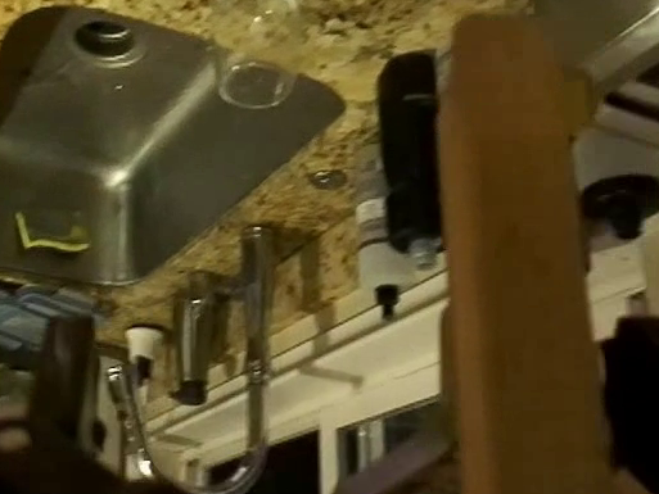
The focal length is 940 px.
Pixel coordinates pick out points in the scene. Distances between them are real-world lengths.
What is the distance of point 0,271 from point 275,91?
0.773m

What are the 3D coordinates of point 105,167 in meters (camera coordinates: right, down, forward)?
(-0.395, -0.142, 1.632)

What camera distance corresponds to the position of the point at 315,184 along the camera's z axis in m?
1.240

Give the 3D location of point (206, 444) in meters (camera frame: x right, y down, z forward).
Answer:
(-0.225, 0.361, 1.693)

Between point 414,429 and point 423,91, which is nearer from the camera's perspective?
point 423,91

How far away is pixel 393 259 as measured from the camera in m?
1.079

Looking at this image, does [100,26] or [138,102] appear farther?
[138,102]

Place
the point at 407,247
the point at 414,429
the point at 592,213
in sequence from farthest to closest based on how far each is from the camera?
the point at 414,429 → the point at 407,247 → the point at 592,213

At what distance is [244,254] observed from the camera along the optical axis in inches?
53.37

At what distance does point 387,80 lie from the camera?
0.993 m

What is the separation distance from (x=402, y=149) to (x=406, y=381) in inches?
17.97

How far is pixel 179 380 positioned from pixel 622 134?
0.950 m

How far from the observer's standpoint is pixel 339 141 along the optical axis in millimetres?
1152

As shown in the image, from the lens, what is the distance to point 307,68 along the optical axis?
39.80 inches

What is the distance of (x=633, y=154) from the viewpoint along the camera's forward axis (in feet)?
2.721

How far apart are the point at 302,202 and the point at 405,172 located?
0.357 m

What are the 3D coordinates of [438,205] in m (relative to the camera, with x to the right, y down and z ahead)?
(0.100, -0.038, 0.920)

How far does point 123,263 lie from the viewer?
1580 millimetres

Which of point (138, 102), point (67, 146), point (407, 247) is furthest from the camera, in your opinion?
point (67, 146)

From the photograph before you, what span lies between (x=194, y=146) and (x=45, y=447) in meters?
1.349

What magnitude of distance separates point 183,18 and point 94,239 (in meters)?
0.735

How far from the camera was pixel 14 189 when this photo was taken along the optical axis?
5.106 ft

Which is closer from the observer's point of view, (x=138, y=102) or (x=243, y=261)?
(x=243, y=261)
